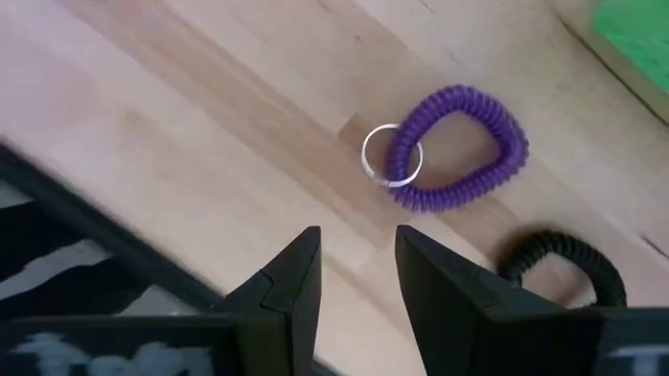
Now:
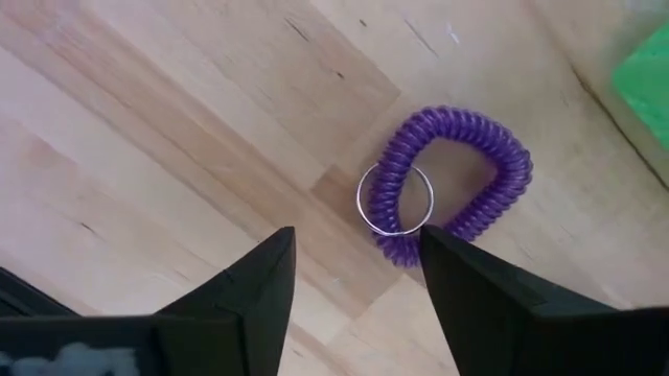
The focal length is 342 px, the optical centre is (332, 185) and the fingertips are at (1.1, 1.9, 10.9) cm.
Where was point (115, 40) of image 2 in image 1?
[187, 26]
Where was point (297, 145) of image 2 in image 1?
[326, 99]
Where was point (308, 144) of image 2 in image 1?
[336, 98]
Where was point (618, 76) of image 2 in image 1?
[598, 16]
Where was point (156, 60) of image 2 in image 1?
[217, 39]
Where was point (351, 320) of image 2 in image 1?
[377, 250]
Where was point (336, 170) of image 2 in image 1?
[358, 118]
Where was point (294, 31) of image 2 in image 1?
[320, 6]
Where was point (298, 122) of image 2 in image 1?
[327, 81]
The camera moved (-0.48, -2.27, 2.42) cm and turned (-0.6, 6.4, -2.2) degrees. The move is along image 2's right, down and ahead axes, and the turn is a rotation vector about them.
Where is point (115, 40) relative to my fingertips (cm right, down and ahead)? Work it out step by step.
In image 1: (187, 26)
Lens distortion: small
With the camera's turn undone = (187, 26) rotated by (0.6, -6.4, 2.2) degrees = (145, 6)
Disparity in y = 6 − 40 = -34 px
Pixels from centre = 6 − 185 = -179 px
Depth = (focal length × move down − pixels from centre × move ahead) ÷ disparity = (342 × (-2.27) − (-179) × 2.42) ÷ (-34) = (-776.34 − (-433.18)) ÷ (-34) = -343.16 ÷ (-34) = 10.1 cm
Right of the camera = (x − centre x) × depth ÷ focal length = (115 − 332) × 10.1 ÷ 342 = -6.4 cm
Down from the camera = (y − centre y) × depth ÷ focal length = (40 − 185) × 10.1 ÷ 342 = -4.3 cm
Offset = (right, down, depth) − fingertips = (-6.4, -4.3, 10.1) − (1.1, 1.9, 10.9) = (-7.5, -6.2, -0.8) cm
Would closing now pinch that exact spot? no
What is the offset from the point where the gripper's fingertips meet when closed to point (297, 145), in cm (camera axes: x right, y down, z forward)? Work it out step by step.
In image 1: (326, 99)
Lens distortion: small
With the camera's turn undone = (326, 99) rotated by (0.6, -6.4, 2.2) degrees = (291, 94)
Disparity in y = 94 − 145 = -51 px
Pixels from centre = 94 − 185 = -91 px
Depth = (focal length × move down − pixels from centre × move ahead) ÷ disparity = (342 × (-2.27) − (-91) × 2.42) ÷ (-51) = (-776.34 − (-220.22)) ÷ (-51) = -556.12 ÷ (-51) = 10.9 cm
Right of the camera = (x − centre x) × depth ÷ focal length = (297 − 332) × 10.9 ÷ 342 = -1.1 cm
Down from the camera = (y − centre y) × depth ÷ focal length = (145 − 185) × 10.9 ÷ 342 = -1.3 cm
Offset = (right, down, depth) − fingertips = (-1.1, -1.3, 10.9) − (1.1, 1.9, 10.9) = (-2.2, -3.2, 0.0) cm
Would closing now pinch that exact spot? no
